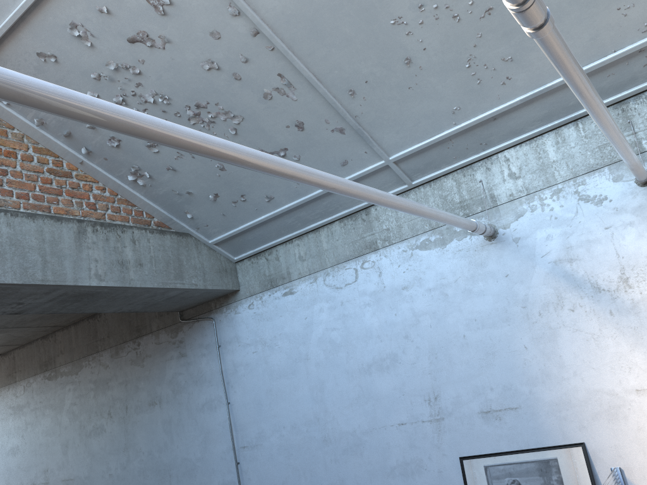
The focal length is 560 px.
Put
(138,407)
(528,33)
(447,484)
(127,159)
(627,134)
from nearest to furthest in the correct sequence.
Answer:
(528,33) → (627,134) → (447,484) → (127,159) → (138,407)

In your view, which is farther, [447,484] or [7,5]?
[447,484]

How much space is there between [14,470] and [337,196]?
7.95 metres

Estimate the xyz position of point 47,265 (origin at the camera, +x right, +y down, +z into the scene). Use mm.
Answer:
(-2456, 205, 4978)

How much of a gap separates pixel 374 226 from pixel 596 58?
2.52 meters

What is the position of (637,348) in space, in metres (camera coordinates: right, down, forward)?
(2.43, 0.82, 4.35)

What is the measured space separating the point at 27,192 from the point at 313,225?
284 cm

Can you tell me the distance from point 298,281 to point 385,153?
1.90 m

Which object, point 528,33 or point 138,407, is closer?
point 528,33

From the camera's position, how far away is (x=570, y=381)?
15.1ft

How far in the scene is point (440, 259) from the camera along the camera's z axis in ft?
17.6

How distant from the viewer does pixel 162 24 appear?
14.1ft

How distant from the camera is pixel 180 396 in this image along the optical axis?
7331 mm

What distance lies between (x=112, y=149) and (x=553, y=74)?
4.03 metres

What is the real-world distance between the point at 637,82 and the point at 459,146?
1.47m

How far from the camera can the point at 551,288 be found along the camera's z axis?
4.76 metres

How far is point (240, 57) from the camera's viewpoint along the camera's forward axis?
448 centimetres

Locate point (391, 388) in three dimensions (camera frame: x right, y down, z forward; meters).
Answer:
(0.67, 1.44, 5.55)

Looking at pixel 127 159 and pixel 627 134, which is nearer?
pixel 627 134

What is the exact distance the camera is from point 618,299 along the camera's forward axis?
14.6 feet

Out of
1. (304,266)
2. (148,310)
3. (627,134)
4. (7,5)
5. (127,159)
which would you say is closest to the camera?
(7,5)

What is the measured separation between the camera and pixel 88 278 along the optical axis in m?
5.27

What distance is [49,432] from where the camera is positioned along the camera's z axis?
9.06 metres
